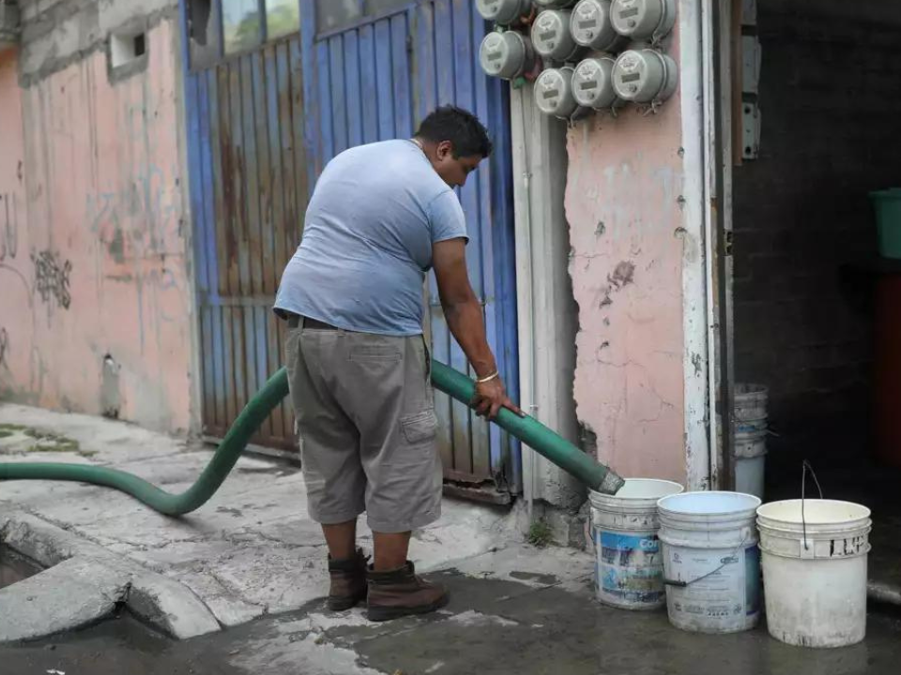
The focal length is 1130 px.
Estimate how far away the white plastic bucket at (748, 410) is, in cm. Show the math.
Edge pixels: (750, 383), (750, 431)
Physical size ≈ 20.2 cm
Apparent size = 431 - 383 = 48 px
Distance = focal length · physical size / apparent size = 1130 · 20.2 / 48 = 475.5 cm
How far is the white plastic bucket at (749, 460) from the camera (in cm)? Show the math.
Edge pixels: (750, 433), (749, 494)
Physical size ≈ 25.1 cm
Apparent size = √((750 - 749)² + (494 - 433)²) = 61 px
Distance = focal length · physical size / apparent size = 1130 · 25.1 / 61 = 465.0 cm
